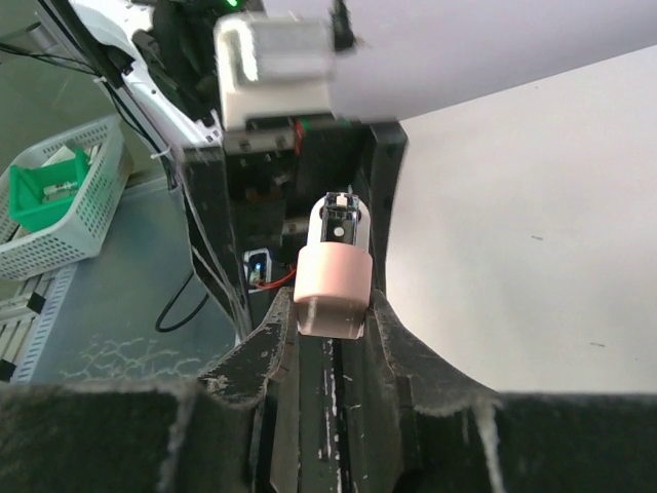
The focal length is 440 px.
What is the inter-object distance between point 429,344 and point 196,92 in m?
0.346

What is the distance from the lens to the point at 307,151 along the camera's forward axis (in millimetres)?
244

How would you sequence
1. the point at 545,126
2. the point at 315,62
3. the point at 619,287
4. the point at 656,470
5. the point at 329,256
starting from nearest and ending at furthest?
the point at 656,470 < the point at 329,256 < the point at 315,62 < the point at 619,287 < the point at 545,126

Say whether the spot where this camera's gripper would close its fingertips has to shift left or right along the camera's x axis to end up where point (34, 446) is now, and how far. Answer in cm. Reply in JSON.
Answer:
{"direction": "left", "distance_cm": 2.4}

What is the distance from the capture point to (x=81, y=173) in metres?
0.816

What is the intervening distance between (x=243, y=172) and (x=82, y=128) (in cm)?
82.0

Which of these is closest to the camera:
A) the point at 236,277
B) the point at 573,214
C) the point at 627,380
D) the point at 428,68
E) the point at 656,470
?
the point at 656,470

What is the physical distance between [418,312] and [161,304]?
37.9cm

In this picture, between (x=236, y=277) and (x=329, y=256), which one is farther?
(x=236, y=277)

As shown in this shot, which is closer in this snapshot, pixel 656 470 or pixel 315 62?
pixel 656 470

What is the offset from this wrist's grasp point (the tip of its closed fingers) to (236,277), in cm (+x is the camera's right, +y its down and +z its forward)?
(-5.2, 0.0, 9.4)

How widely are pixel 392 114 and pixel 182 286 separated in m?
0.475

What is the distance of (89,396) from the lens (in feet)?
0.113

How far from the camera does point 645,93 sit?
605 millimetres

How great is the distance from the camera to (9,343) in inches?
28.01

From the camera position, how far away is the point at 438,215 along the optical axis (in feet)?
1.952

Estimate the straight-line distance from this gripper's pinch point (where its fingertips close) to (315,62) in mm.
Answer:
108

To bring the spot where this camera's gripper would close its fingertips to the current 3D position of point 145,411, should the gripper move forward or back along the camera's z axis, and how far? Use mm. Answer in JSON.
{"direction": "back", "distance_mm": 116}

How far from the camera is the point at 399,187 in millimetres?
651

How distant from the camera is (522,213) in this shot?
1.808 ft

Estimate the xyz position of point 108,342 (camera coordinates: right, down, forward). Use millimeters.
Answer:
(-318, 139, 644)

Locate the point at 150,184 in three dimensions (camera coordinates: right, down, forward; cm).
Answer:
(-35.1, -12.3, 87.8)

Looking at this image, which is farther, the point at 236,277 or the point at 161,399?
the point at 236,277

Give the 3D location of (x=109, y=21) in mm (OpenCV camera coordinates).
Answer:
(-196, -202, 398)

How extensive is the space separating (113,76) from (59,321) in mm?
410

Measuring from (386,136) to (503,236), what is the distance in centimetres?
35.1

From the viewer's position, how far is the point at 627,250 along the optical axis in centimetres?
47.3
